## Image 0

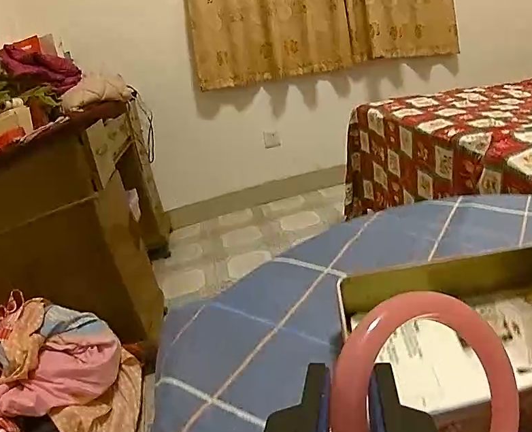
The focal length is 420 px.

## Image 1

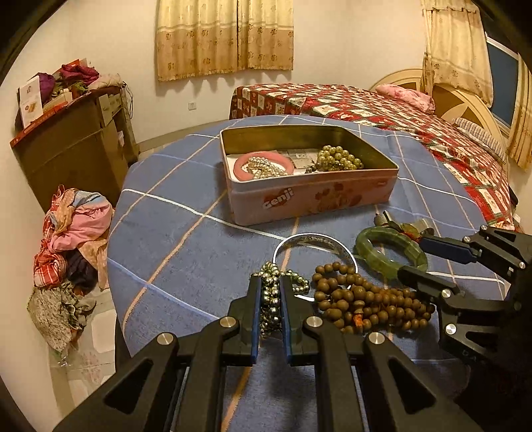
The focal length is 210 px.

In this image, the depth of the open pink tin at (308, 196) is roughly 0.2 metres.
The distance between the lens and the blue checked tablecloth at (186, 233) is 0.2 metres.
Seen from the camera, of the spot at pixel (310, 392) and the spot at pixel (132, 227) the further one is the spot at pixel (132, 227).
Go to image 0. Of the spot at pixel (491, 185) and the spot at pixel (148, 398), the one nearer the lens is the spot at pixel (491, 185).
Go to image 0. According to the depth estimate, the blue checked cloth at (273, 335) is 0.3 metres from the camera.
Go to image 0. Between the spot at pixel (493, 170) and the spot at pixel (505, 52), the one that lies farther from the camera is the spot at pixel (505, 52).
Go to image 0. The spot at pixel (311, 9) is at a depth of 2.0 metres.
